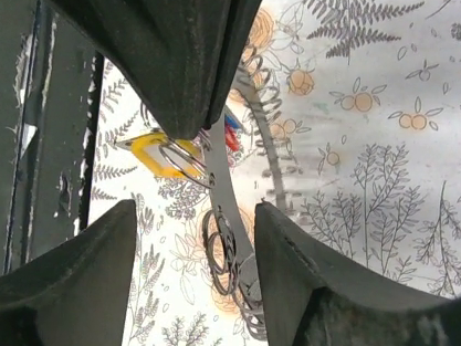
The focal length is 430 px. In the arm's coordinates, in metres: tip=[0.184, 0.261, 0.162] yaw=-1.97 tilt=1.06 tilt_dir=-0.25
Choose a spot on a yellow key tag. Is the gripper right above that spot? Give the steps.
Yellow key tag: pixel (144, 147)
Where the gripper would land: (256, 223)
Gap right in the picture ≈ -0.016 m
Gap up in the picture ≈ 0.022 m
Picture right, in the arm's axes = (cos(yaw), sin(yaw)) = (cos(-1.97), sin(-1.97)) = (-0.389, -0.921)
Picture up, in the arm's axes = (-sin(yaw), cos(yaw)) = (0.921, -0.389)
Move = gap right × picture right + gap up × picture up = -0.016 × (-0.389, -0.921) + 0.022 × (0.921, -0.389) = (0.026, 0.006) m
Target = tip + move = (0.184, 0.261) + (0.026, 0.006) = (0.210, 0.267) m
Length of the move = √(0.026² + 0.006²) = 0.027 m
Lined up (within 0.02 m)? 0.027 ≥ 0.02, so no
